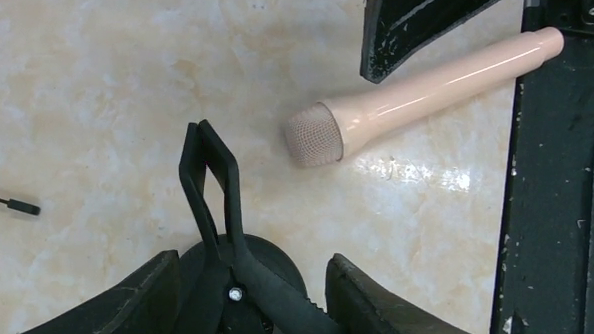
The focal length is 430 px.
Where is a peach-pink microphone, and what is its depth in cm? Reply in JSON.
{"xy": [328, 129], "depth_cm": 30.8}
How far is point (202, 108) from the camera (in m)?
0.361
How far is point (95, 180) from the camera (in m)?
0.351
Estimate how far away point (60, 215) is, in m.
0.346
